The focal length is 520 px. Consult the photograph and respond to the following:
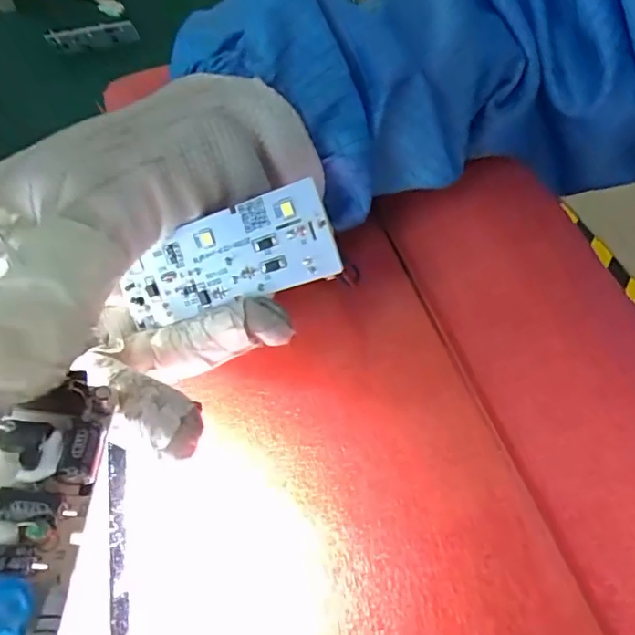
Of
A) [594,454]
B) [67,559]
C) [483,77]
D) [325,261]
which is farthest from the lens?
[483,77]

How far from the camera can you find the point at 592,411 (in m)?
0.164

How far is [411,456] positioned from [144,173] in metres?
0.110

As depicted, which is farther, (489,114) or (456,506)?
(489,114)

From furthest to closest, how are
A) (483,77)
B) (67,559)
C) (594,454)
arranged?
(483,77), (594,454), (67,559)

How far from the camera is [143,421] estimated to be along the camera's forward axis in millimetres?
123

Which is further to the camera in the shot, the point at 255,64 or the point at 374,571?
the point at 255,64

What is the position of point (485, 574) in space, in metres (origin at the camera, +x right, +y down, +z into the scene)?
(0.044, 0.068, 0.137)

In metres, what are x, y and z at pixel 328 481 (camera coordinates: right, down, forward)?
(0.003, 0.050, 0.158)

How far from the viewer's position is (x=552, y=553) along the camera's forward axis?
0.139 meters

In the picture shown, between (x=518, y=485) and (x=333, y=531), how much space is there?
0.181ft

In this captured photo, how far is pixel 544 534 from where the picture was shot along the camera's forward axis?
143mm

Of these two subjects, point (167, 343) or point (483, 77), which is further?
point (483, 77)

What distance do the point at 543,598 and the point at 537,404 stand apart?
57 mm

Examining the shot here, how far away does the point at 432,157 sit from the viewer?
20.4 cm

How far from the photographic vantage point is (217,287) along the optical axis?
0.141m

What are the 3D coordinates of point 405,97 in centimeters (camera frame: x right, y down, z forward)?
(3.2, -8.0, 18.9)

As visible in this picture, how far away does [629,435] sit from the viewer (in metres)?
0.157

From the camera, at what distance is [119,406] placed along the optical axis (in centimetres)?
12.6

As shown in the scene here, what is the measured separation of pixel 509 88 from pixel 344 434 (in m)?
0.171

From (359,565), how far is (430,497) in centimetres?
2.8

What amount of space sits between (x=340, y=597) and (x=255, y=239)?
0.318 feet

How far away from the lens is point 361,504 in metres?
0.153
